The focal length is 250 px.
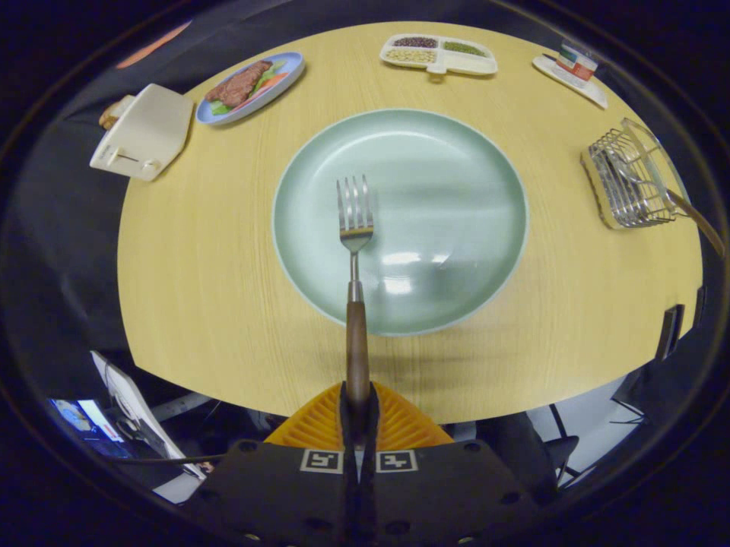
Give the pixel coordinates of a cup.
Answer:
(572, 70)

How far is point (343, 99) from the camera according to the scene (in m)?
0.216

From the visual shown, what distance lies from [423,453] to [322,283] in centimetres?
15.8

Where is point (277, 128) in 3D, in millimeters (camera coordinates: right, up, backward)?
(-107, 204, -233)

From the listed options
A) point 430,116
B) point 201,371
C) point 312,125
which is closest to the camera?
point 430,116

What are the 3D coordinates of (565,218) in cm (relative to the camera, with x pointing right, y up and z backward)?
(18.2, 5.9, -16.1)

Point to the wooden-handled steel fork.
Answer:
(355, 228)

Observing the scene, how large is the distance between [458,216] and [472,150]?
7.2cm

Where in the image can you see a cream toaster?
(142, 131)

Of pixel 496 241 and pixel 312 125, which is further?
pixel 312 125

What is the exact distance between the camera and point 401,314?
0.185m

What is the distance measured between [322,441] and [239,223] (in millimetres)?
244

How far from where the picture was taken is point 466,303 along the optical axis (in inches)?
6.68

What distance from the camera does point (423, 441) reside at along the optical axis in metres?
0.074

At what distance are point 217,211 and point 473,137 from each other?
283mm

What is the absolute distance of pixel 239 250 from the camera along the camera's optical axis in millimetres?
233

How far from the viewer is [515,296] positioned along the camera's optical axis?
0.172m

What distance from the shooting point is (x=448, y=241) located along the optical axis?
0.597 feet

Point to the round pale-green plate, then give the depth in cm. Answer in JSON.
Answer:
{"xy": [468, 152], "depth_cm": 17.2}

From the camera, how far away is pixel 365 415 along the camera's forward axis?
10.7cm

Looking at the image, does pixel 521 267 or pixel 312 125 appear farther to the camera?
pixel 312 125
